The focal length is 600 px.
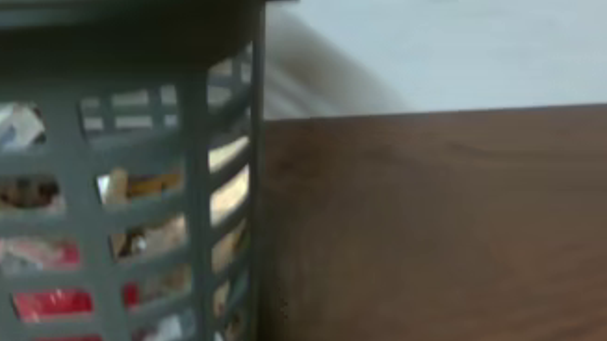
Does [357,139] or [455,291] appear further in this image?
[357,139]

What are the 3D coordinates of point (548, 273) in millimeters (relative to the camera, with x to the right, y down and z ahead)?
(176, 74, 440)

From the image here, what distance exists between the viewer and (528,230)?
481 mm

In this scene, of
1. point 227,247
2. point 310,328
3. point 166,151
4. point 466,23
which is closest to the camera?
point 166,151

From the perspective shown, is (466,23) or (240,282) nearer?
(240,282)

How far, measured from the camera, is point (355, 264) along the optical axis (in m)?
0.46

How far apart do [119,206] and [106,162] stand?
0.69 inches

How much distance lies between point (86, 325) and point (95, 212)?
5.1 cm

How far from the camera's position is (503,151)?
1.907 ft

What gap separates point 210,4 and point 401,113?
20.34 inches

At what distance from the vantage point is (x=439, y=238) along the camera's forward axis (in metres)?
0.48

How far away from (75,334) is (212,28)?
11.9 centimetres

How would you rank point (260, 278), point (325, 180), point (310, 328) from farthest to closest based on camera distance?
1. point (325, 180)
2. point (260, 278)
3. point (310, 328)

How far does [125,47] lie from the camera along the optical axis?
14.7cm

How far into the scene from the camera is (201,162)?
0.18 meters

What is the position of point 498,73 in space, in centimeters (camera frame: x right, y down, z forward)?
(20.7, -10.4, 63.2)

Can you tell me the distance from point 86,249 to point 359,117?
0.49 meters

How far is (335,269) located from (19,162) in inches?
12.36

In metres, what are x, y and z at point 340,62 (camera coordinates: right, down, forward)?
(0.039, -0.113, 0.620)

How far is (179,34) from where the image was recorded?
0.15m

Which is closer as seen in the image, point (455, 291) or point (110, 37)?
point (110, 37)

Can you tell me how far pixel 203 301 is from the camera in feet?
0.72

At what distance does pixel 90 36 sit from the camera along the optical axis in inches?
5.60
